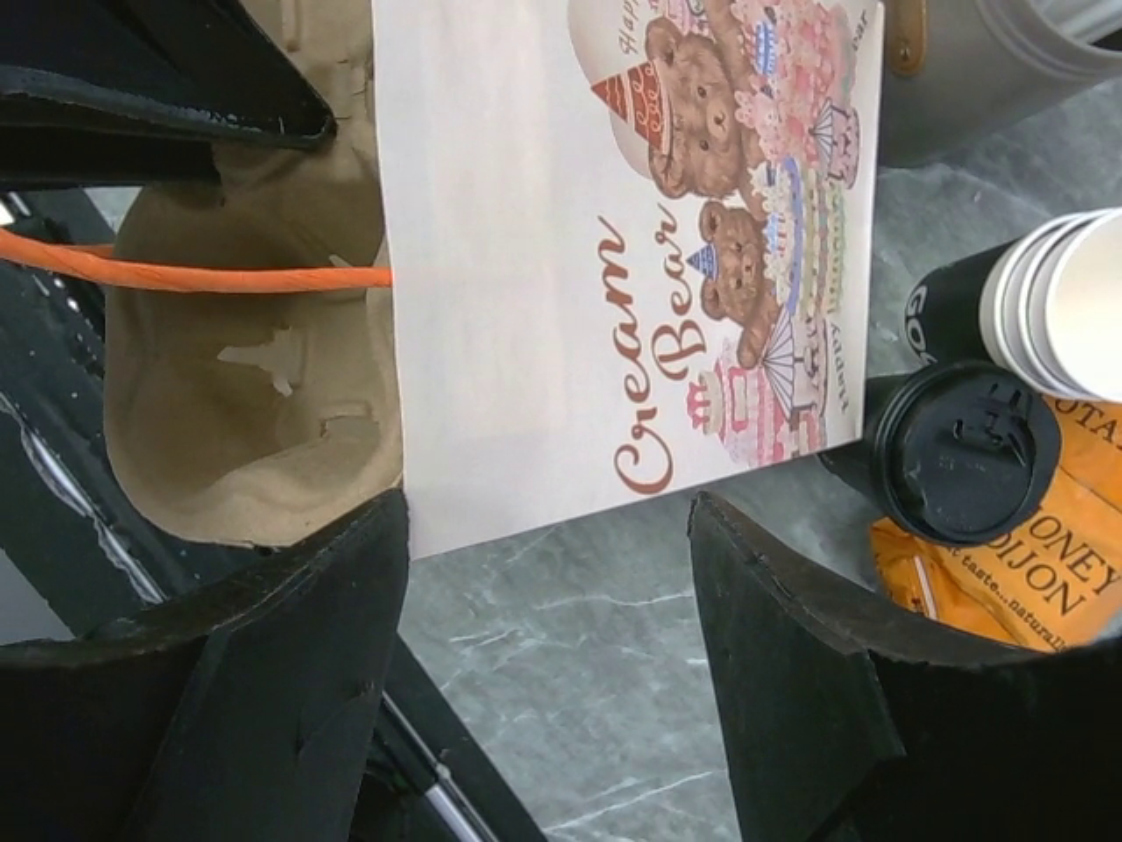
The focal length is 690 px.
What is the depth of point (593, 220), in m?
0.184
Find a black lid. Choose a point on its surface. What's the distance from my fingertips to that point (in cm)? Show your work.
Where the fingertips would meet: at (549, 503), depth ~ 14.9 cm
Black lid: at (968, 439), depth ~ 30.6 cm
Forward = object depth - fingertip depth = 30.6 - 14.9 = 15.7 cm
Right of the fingertips ~ 18.2 cm
Down from the fingertips ~ -0.9 cm
Straight-line distance = sqrt(forward**2 + right**2 + down**2) = sqrt(15.7**2 + 18.2**2 + (-0.9)**2) = 24.1 cm
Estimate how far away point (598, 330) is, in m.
0.188
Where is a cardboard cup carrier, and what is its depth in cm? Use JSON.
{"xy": [255, 420], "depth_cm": 20.8}
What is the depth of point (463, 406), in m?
0.160
